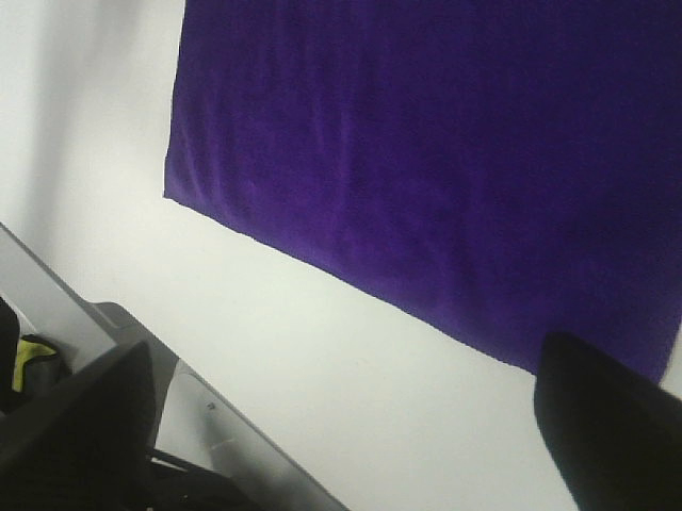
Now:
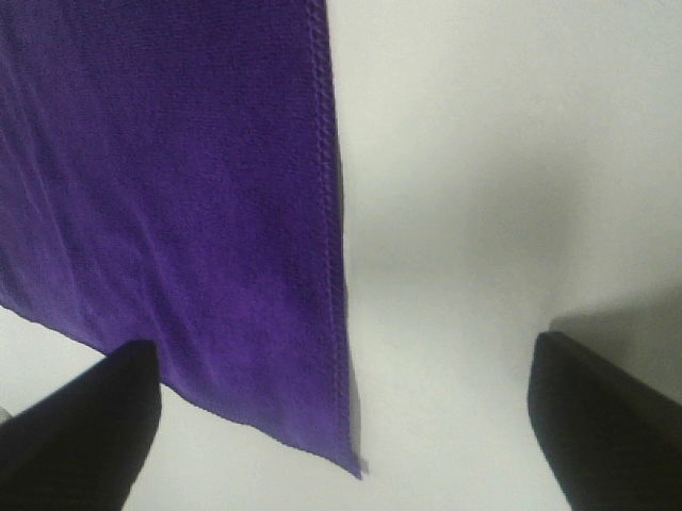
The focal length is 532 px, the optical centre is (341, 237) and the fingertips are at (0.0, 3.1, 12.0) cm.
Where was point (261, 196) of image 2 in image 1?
[636, 187]
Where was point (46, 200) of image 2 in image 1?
[341, 133]
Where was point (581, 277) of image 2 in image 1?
out of view
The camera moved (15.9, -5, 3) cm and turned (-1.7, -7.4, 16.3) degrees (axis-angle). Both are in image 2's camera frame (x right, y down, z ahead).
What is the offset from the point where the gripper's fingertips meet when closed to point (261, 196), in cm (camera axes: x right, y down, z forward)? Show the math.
In image 1: (636, 187)
Lens distortion: small
Without the rotation = (636, 187) rotated by (1.7, 7.4, -16.3) degrees = (703, 68)
Disparity in x = 703 - 261 = 442 px
Pixels from centre = 703 - 341 = 362 px
Depth = (focal length * move right - pixels from centre * move ahead) / disparity = (532 * 15.9 - 362 * 3) / 442 = (8458.8 - 1086) / 442 = 7372.8 / 442 = 16.7 cm
Right of the camera = (x - centre x) * depth / focal length = (261 - 341) * 16.7 / 532 = -2.5 cm
Down from the camera = (y - centre y) * depth / focal length = (196 - 237) * 16.7 / 532 = -1.3 cm
Offset = (right, down, depth) - fingertips = (-2.5, -1.3, 16.7) - (0.0, 3.1, 12.0) = (-2.5, -4.4, 4.7) cm
Between the fingers? no
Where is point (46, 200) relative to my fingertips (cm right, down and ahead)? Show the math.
In image 1: (341, 133)
Lens distortion: small
Without the rotation = (341, 133) rotated by (1.7, 7.4, -16.3) degrees = (377, 111)
Disparity in x = 377 - 46 = 331 px
Pixels from centre = 377 - 341 = 36 px
Depth = (focal length * move right - pixels from centre * move ahead) / disparity = (532 * 15.9 - 36 * 3) / 331 = (8458.8 - 108) / 331 = 8350.8 / 331 = 25.2 cm
Right of the camera ≈ -13.8 cm
Down from the camera ≈ -1.7 cm
Offset = (right, down, depth) - fingertips = (-13.8, -1.7, 25.2) - (0.0, 3.1, 12.0) = (-13.8, -4.8, 13.2) cm
Between the fingers? no
